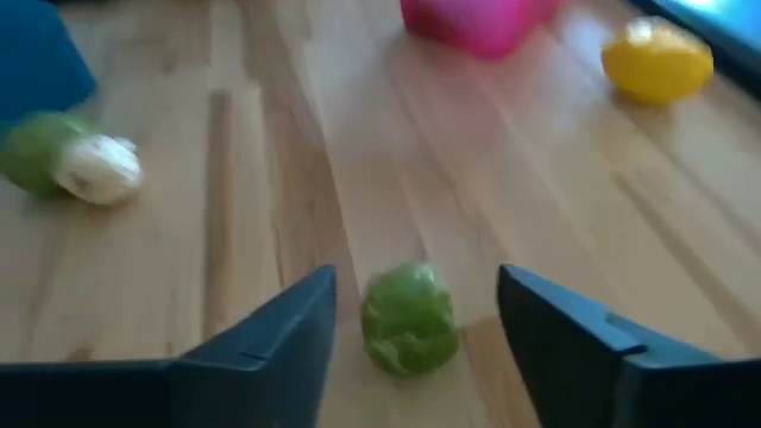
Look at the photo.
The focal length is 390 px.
> fingertips—the green fruit distance, in cm? Round it. Digits only.
6
